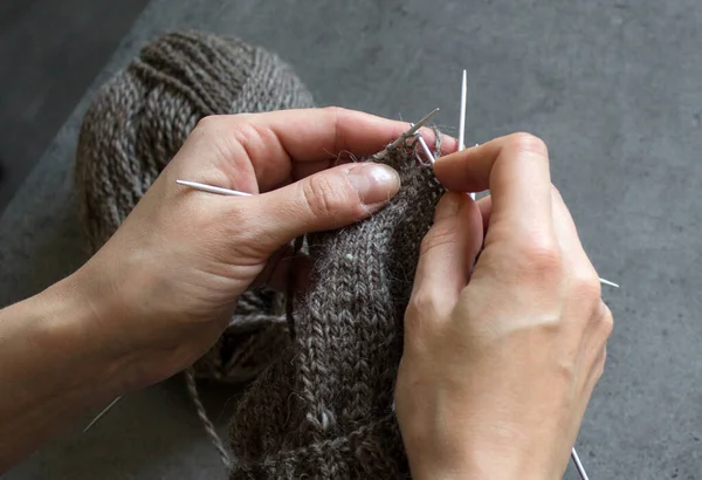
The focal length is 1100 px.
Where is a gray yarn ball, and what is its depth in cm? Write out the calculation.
Location: (159, 132)
Opposite edges: (162, 36), (225, 381)
Size in the image = √((225 - 162)² + (381 - 36)²) = 351 px
True size ≈ 15.0 cm
Depth = focal length · true size / size in the image = 1100 · 15.0 / 351 = 47.0 cm
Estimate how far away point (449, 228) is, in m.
0.355
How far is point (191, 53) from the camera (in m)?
0.481
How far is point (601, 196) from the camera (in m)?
0.517
